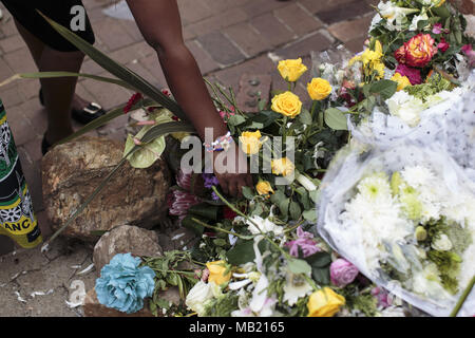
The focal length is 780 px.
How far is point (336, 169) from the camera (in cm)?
145.1
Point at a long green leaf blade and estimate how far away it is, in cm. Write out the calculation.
Pixel: (146, 138)
Edge pixels: (41, 248), (183, 121)
Size in the image = sqrt((183 - 41)**2 + (248 - 121)**2) = 191 px
True size ~ 41.3 cm
Depth = focal length * true size / size in the image = 780 * 41.3 / 191 = 168.7 cm
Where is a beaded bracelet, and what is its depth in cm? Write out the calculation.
Pixel: (220, 144)
Edge pixels: (205, 149), (231, 138)
Size in the image = sqrt((231 - 205)**2 + (149 - 138)**2) = 28 px
True size ~ 5.9 cm
Depth = focal length * true size / size in the image = 780 * 5.9 / 28 = 164.4 cm
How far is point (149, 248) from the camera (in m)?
1.77
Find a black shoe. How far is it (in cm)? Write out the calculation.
Pixel: (82, 113)
Edge pixels: (39, 99), (103, 114)
Size in the image = sqrt((103 - 39)**2 + (114 - 99)**2) = 66 px
True size ~ 19.0 cm
Depth = focal length * true size / size in the image = 780 * 19.0 / 66 = 224.5 cm
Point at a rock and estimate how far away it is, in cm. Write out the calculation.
Pixel: (113, 199)
Edge pixels: (42, 179), (166, 200)
Size in the image = sqrt((166 - 42)**2 + (200 - 179)**2) = 126 px
True size ~ 29.6 cm
Depth = focal length * true size / size in the image = 780 * 29.6 / 126 = 183.2 cm
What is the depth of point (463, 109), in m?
1.49
